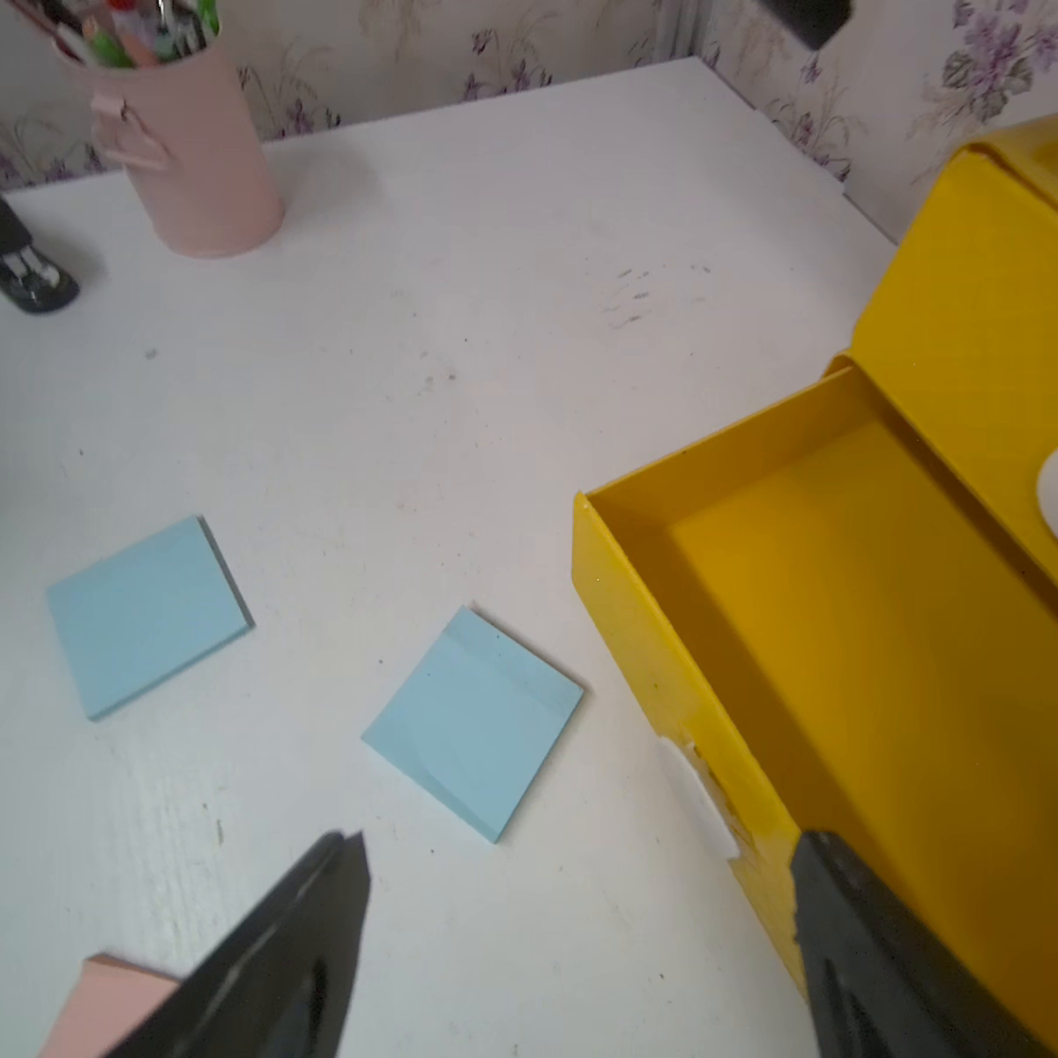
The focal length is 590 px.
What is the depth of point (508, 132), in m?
0.549
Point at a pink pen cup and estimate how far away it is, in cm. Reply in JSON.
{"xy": [172, 122], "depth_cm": 36.0}
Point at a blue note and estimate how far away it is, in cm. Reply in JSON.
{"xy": [472, 721], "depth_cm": 28.9}
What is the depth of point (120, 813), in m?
0.265
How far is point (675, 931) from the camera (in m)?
0.260
